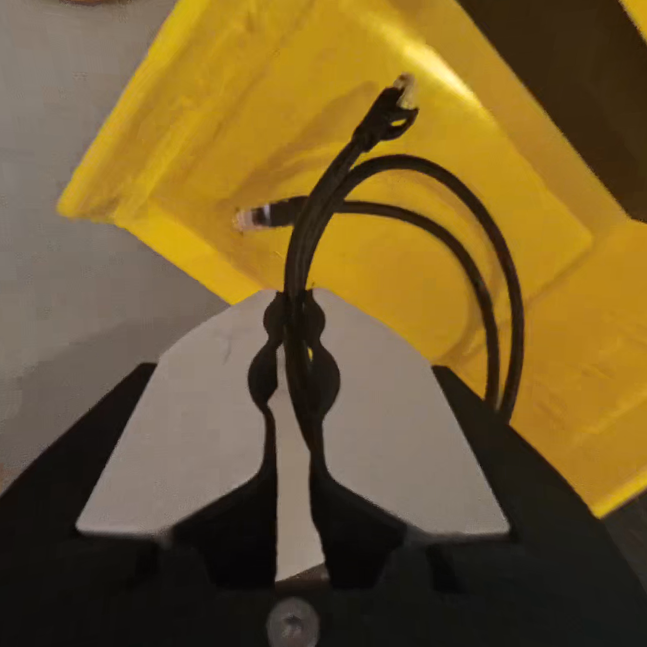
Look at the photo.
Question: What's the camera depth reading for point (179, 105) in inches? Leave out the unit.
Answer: 4.8

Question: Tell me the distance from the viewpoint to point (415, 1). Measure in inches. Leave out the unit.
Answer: 7.2

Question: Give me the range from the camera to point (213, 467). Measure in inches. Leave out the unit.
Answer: 2.8

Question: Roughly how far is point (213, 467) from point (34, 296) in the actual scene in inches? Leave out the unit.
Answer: 7.9

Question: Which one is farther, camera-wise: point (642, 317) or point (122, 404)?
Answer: point (642, 317)

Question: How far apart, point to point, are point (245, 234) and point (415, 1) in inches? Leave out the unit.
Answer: 4.7

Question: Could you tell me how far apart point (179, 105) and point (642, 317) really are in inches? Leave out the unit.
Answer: 7.9

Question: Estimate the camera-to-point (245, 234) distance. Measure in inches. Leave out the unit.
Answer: 8.2

